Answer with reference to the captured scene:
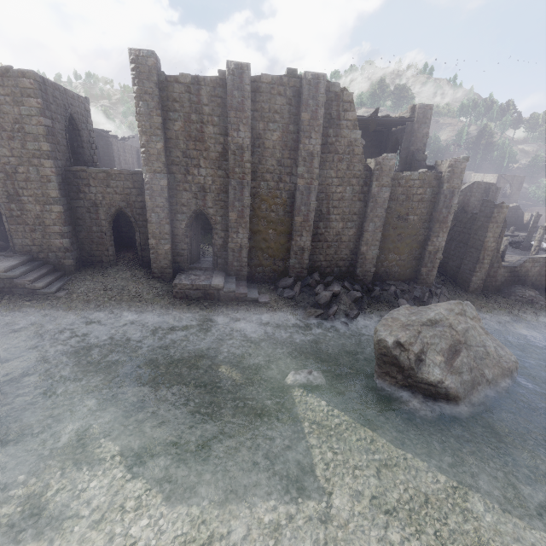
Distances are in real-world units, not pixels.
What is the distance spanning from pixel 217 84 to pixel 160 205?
753 cm

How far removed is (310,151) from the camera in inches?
656

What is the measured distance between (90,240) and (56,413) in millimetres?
11846

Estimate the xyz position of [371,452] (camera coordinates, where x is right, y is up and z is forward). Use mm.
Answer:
(3471, -6326, 9617)

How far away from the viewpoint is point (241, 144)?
16078 mm

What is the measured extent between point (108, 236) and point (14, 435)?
1228 cm

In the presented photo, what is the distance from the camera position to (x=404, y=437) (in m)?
10.3

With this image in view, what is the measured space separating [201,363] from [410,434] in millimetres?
9146

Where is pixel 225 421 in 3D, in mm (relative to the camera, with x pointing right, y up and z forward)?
(-1760, -5534, 10148)

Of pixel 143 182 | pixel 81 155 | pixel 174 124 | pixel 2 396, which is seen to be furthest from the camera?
pixel 81 155

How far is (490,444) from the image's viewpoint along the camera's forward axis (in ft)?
34.1

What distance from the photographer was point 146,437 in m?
9.27

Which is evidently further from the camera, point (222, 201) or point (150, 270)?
point (150, 270)

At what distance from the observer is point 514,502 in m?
8.49

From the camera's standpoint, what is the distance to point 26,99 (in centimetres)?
1412

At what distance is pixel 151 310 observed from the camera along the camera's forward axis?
15.7m

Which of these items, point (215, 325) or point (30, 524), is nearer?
point (30, 524)

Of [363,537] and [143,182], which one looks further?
[143,182]

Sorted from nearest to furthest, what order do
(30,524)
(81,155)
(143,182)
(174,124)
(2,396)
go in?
(30,524)
(2,396)
(174,124)
(143,182)
(81,155)

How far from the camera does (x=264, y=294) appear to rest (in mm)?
18406

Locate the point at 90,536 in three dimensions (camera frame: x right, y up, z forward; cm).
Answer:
(-452, -650, 674)

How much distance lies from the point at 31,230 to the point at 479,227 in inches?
1210

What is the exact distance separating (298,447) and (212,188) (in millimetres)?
14482
